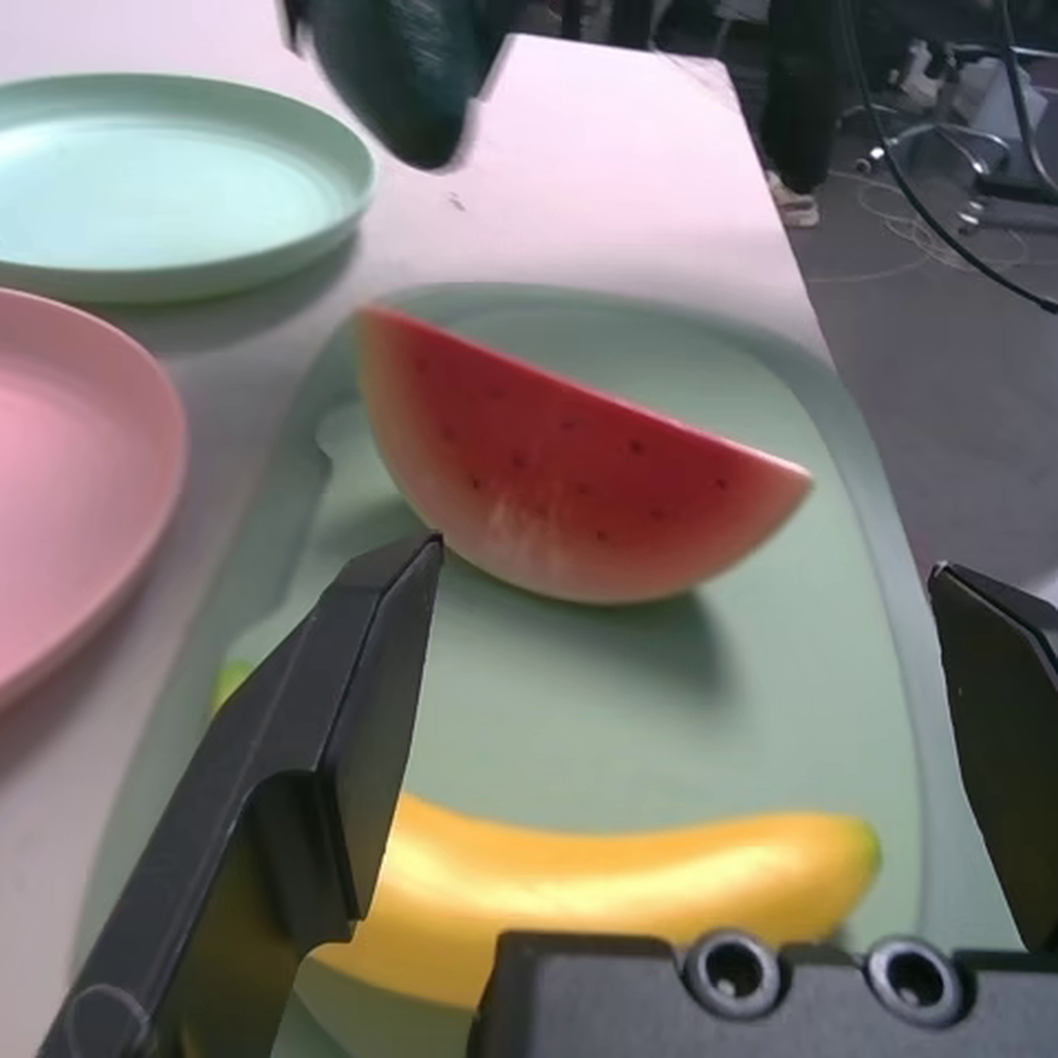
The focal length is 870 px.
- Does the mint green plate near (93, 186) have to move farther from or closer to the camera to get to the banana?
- closer
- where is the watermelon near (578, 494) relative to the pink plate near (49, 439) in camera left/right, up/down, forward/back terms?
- right: 17.2cm; down: 2.0cm; back: 3.7cm
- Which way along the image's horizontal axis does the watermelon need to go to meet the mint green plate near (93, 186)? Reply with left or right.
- left
